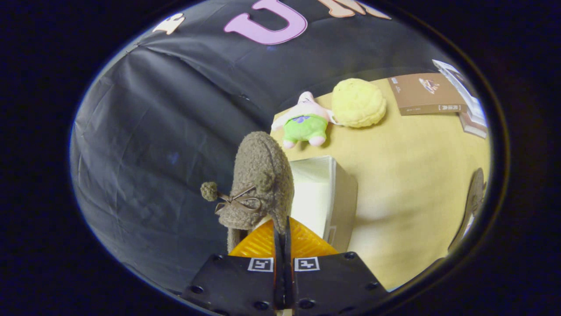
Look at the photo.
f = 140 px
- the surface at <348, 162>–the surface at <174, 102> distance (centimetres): 79.6
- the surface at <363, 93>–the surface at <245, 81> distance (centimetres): 56.1
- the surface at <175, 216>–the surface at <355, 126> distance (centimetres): 84.0
